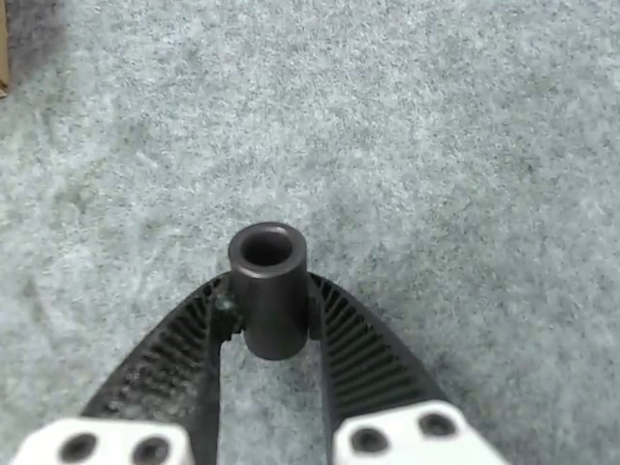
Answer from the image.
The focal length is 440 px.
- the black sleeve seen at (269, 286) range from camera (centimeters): 10.4
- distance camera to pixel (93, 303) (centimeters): 14.1
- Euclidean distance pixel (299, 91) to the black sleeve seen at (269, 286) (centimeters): 8.9
